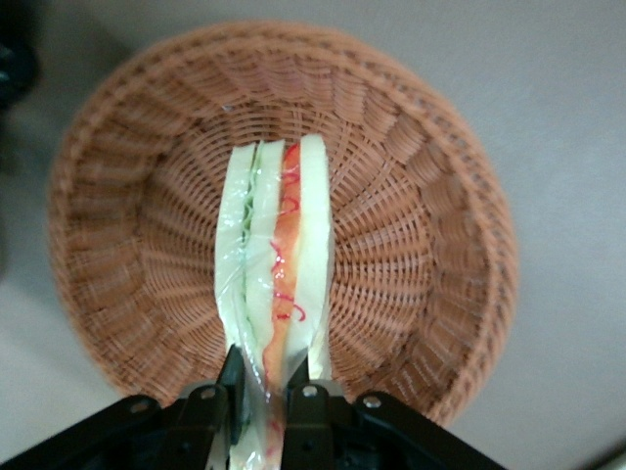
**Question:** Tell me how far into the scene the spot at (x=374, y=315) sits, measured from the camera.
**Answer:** 27.1cm

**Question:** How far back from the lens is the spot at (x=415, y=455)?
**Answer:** 9.0cm

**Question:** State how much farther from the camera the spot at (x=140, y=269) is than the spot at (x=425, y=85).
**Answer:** 10.9cm

